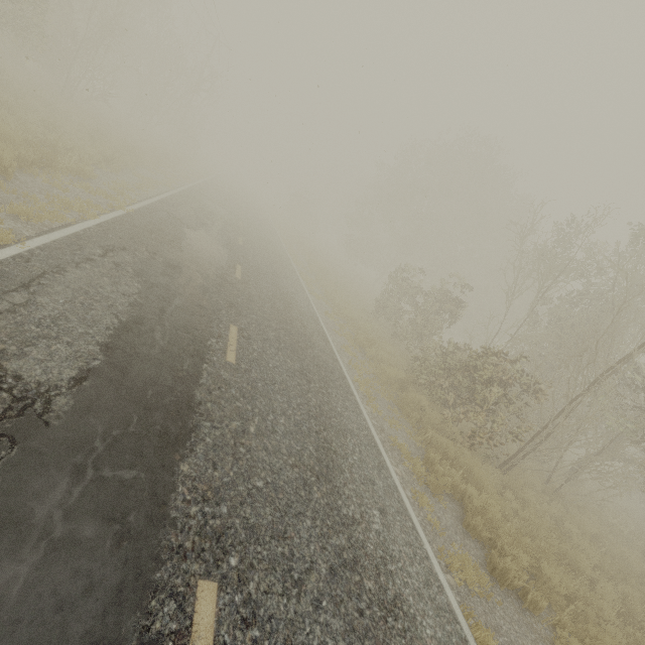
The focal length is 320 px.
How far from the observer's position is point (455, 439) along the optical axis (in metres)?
9.82

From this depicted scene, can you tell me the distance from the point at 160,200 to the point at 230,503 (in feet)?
42.7

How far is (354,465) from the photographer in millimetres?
5582

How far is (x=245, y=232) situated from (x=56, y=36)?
16710mm

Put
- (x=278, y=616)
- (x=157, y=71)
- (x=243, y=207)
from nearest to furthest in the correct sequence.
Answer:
1. (x=278, y=616)
2. (x=243, y=207)
3. (x=157, y=71)

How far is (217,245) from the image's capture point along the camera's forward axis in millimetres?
11992

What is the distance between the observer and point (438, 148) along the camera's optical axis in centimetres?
3378

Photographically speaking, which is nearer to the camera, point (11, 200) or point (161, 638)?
point (161, 638)

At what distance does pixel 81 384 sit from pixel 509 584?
746cm

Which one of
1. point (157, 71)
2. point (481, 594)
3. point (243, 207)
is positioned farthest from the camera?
point (157, 71)

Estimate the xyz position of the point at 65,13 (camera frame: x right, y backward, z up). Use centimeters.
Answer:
(-1437, -1800, 1724)

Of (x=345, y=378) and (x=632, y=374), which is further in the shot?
(x=632, y=374)

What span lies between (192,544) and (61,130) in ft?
53.1

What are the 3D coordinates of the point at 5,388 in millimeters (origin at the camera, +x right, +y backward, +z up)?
(-3033, -3086, -632)

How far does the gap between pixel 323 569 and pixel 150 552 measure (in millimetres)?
1822

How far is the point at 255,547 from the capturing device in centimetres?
322

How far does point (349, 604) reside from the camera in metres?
3.35

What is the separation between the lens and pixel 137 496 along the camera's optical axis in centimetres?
295

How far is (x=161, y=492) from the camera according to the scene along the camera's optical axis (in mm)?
3115

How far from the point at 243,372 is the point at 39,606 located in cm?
386

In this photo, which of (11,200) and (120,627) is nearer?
(120,627)

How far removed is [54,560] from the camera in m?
2.27
